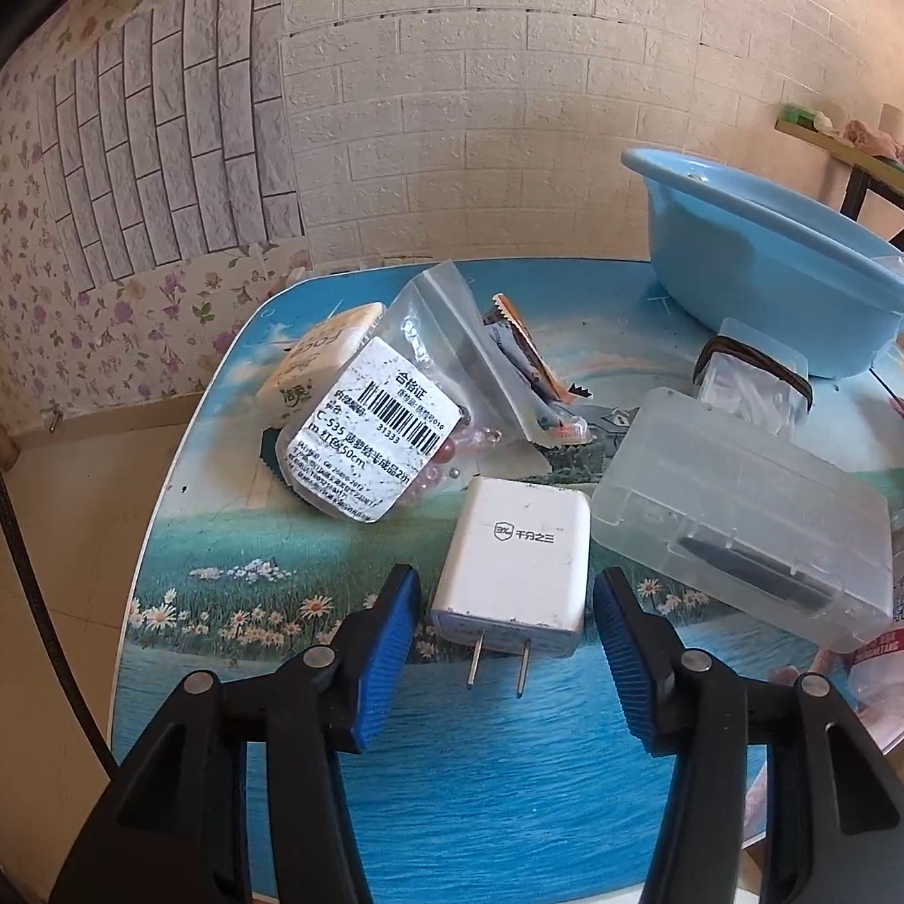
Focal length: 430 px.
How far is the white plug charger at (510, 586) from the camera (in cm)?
10.9
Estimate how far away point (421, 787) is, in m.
0.088
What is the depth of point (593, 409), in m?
0.184
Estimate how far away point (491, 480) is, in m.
0.124
